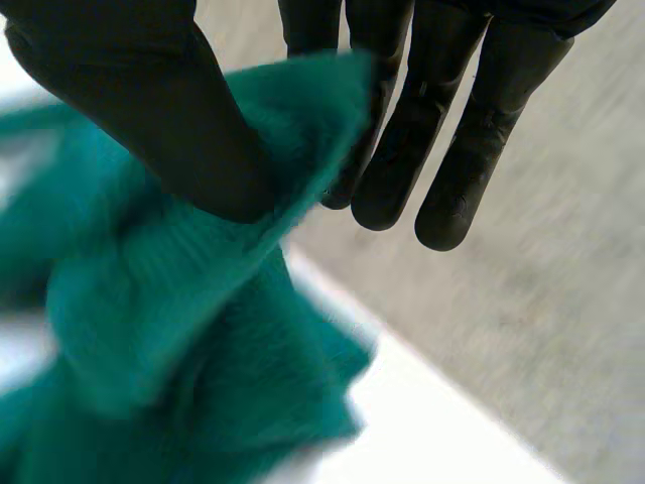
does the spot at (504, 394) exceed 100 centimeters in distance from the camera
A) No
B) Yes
A
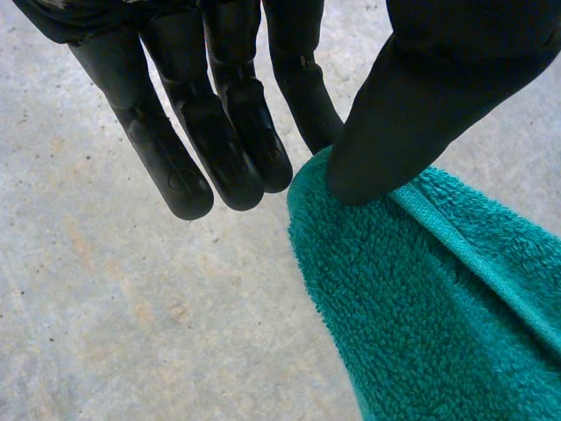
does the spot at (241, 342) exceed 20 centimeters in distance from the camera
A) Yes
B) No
A
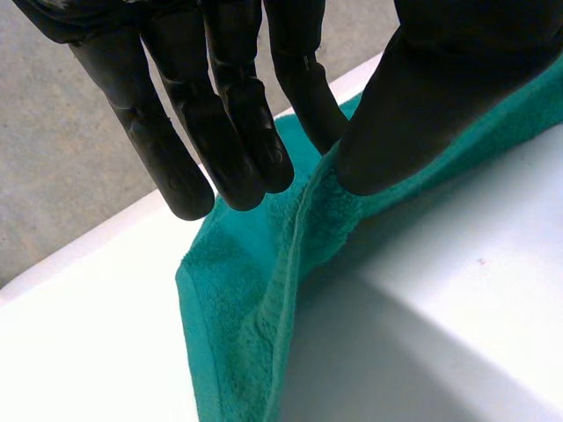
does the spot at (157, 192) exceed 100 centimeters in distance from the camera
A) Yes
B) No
B
